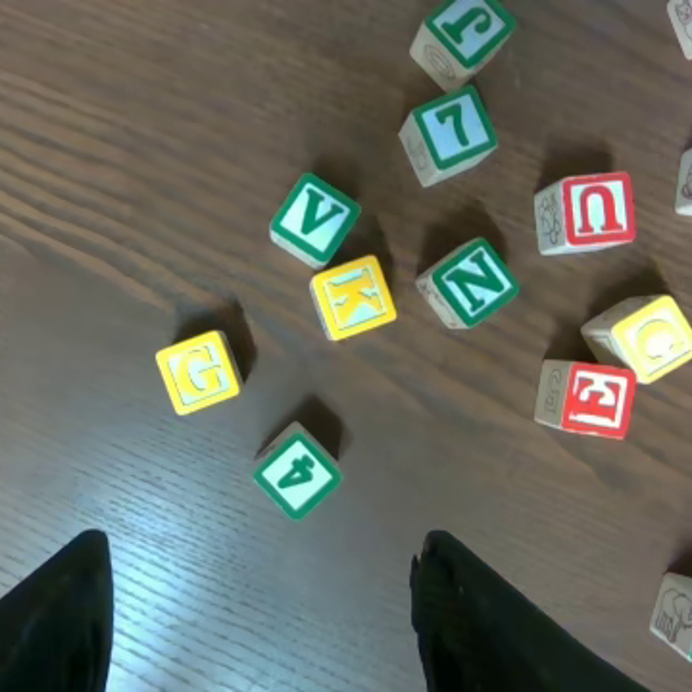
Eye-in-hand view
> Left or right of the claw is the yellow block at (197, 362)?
left
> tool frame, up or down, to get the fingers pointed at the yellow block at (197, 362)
down
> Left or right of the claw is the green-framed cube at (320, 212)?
right
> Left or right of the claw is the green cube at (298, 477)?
right
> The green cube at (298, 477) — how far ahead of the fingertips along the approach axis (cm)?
15.0 centimeters
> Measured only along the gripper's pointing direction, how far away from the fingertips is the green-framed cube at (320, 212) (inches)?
7.8 inches
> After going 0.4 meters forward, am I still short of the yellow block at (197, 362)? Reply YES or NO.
NO
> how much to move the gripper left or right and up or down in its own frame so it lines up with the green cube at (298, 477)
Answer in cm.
right by 1.8 centimeters / down by 10.0 centimeters
